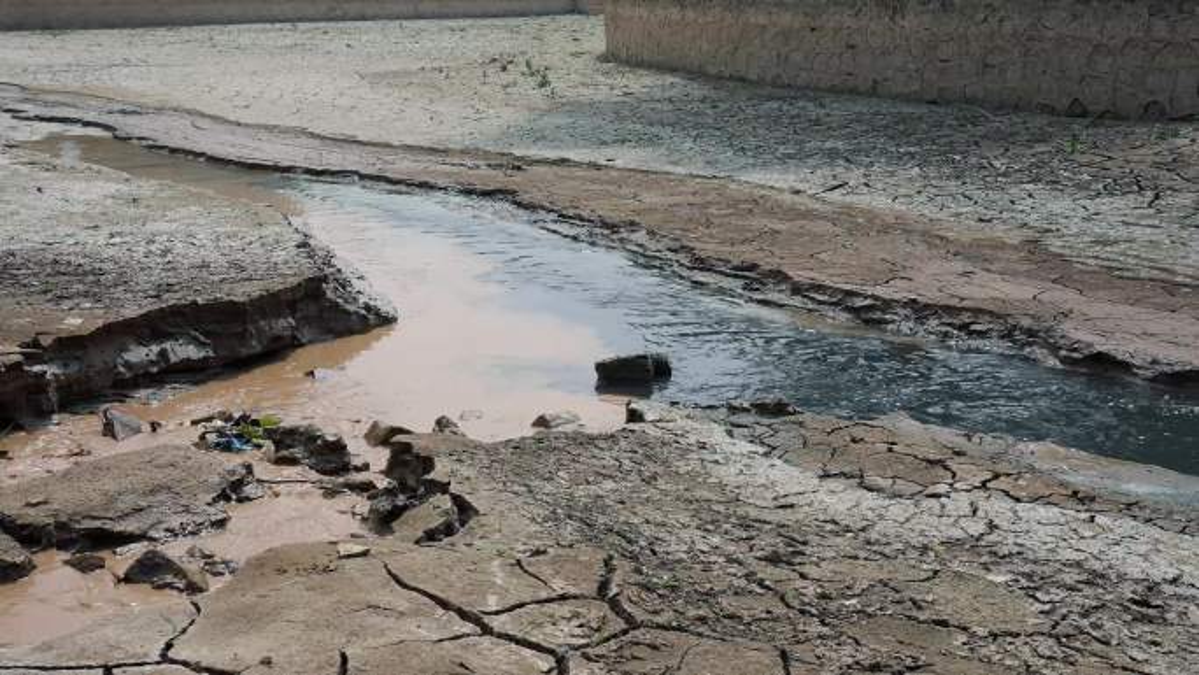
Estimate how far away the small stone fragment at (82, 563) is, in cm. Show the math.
Opposite edges: (63, 562), (106, 562)
True size: about 13.1 cm
Apparent size = 106 - 63 = 43 px
Focal length: about 1350 px
Distance = focal length * true size / apparent size = 1350 * 13.1 / 43 = 411.3 cm
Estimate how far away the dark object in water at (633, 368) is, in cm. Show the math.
Opposite edges: (595, 375), (672, 365)
True size: about 33.9 cm
Apparent size = sqrt((672 - 595)^2 + (375 - 365)^2) = 78 px
Distance = focal length * true size / apparent size = 1350 * 33.9 / 78 = 586.7 cm
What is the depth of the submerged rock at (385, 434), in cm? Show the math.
Opposite edges: (370, 423), (413, 433)
True size: about 17.4 cm
Apparent size = sqrt((413 - 370)^2 + (433 - 423)^2) = 44 px
Distance = focal length * true size / apparent size = 1350 * 17.4 / 44 = 533.9 cm
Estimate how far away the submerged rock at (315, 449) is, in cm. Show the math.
Opposite edges: (266, 436), (352, 457)
True size: about 33.3 cm
Apparent size = sqrt((352 - 266)^2 + (457 - 436)^2) = 89 px
Distance = focal length * true size / apparent size = 1350 * 33.3 / 89 = 505.1 cm
